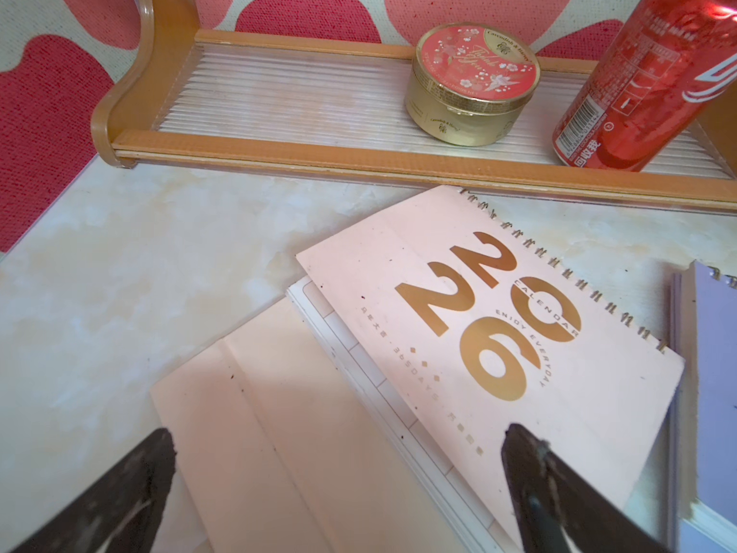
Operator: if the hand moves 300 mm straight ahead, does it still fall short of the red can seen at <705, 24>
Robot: no
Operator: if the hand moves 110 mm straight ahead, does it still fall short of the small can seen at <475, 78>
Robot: yes
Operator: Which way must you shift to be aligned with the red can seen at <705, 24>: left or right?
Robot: Right, as far as I can tell.
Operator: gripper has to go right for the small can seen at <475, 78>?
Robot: yes
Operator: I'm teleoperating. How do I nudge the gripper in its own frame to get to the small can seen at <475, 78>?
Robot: Go 107 mm right, 91 mm up and 212 mm forward.
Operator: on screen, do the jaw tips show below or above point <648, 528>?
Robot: In the picture, the jaw tips are above point <648, 528>.
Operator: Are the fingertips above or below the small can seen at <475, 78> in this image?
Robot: The fingertips appear below the small can seen at <475, 78> in the image.
